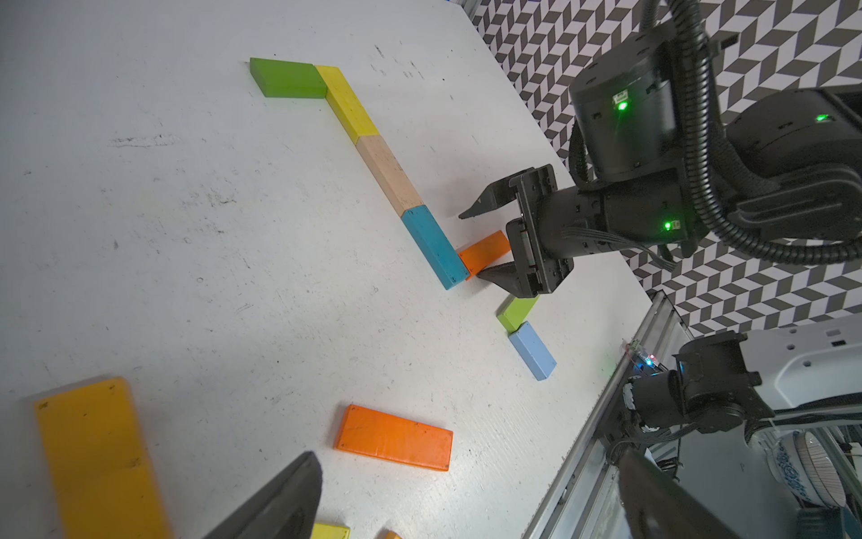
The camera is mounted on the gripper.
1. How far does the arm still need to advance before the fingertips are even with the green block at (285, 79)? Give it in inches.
approx. 11.5 inches
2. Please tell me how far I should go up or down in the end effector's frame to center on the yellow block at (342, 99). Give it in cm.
up by 11.0 centimeters
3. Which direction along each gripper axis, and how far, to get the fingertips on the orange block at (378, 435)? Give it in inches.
left by 2.2 inches / down by 4.1 inches / forward by 3.6 inches
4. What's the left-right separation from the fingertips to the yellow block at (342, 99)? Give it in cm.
left by 12.3 centimeters
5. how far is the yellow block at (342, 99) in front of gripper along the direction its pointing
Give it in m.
approx. 0.322 meters
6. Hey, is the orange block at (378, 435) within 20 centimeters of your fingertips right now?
yes
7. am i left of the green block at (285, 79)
no
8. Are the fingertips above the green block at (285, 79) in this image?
no
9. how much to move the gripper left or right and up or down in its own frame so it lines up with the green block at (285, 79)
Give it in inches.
left by 6.6 inches / up by 4.9 inches
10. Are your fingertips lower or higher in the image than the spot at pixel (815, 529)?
higher
